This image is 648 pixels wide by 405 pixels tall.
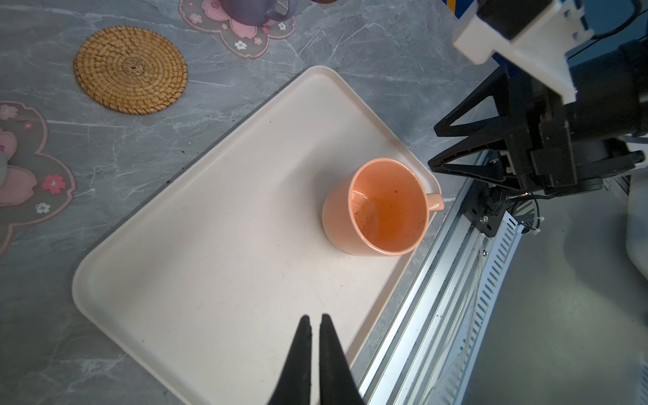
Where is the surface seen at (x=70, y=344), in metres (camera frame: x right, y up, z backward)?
(-0.215, -0.120, -0.199)

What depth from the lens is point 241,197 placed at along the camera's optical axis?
0.267m

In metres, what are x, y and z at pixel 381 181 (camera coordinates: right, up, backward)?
(0.076, 0.018, -0.264)

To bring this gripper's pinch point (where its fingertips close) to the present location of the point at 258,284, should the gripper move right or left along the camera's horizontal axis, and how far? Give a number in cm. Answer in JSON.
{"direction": "left", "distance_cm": 6.3}

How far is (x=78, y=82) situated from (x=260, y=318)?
0.309 m

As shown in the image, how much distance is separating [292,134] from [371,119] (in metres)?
0.127

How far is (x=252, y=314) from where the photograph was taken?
0.244 m

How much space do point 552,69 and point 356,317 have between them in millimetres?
273

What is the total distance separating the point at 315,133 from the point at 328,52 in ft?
0.456

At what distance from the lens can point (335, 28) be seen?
372 mm

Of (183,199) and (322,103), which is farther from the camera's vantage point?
(322,103)

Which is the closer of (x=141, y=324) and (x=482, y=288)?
(x=141, y=324)

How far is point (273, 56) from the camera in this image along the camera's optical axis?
32.5 centimetres

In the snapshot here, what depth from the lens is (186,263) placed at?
23.6 cm

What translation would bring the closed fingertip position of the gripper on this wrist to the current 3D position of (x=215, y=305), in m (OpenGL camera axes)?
(-0.104, -0.053, -0.142)

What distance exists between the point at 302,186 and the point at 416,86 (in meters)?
0.278

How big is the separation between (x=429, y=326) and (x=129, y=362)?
0.341 m

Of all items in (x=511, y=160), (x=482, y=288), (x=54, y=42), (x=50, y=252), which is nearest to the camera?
(x=511, y=160)

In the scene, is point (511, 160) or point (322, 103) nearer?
point (511, 160)

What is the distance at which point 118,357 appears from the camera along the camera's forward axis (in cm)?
20.6

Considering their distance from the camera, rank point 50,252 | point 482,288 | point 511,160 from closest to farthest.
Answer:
point 511,160, point 50,252, point 482,288

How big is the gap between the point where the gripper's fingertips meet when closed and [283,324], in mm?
179

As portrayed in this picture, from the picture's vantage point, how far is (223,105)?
0.287 m

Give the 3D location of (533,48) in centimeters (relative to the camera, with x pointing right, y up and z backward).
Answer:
(14.8, 9.5, -15.4)

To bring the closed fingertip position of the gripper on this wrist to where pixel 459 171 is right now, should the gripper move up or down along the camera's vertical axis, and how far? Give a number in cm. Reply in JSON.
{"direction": "up", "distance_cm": 7.7}

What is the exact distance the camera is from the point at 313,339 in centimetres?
25.7

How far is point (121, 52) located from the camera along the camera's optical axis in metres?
0.259
